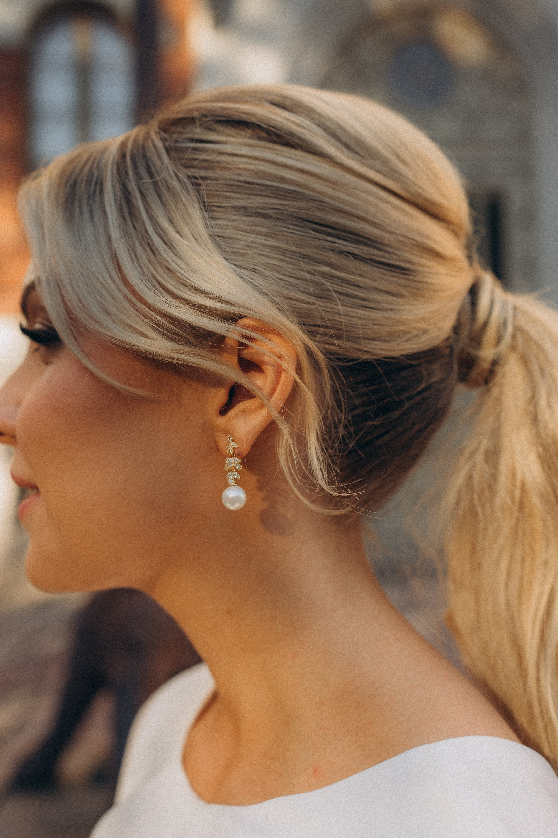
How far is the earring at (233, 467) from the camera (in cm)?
34.5
